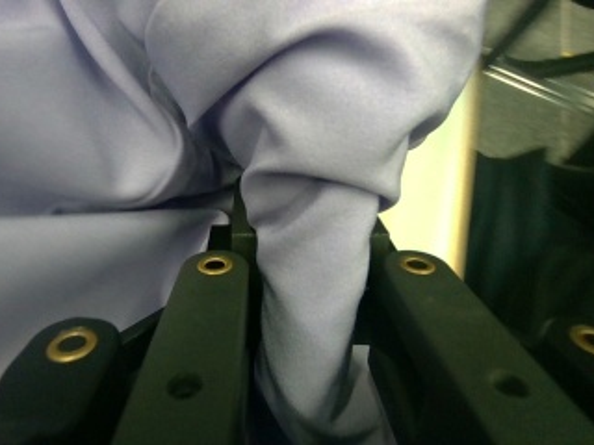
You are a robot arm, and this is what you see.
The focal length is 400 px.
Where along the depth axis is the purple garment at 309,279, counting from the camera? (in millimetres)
76
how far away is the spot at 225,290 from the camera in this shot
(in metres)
0.07
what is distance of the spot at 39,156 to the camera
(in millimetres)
113
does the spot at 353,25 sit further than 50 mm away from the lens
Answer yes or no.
Yes.
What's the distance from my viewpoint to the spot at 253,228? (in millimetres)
85
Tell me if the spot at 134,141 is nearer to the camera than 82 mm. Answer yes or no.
No.
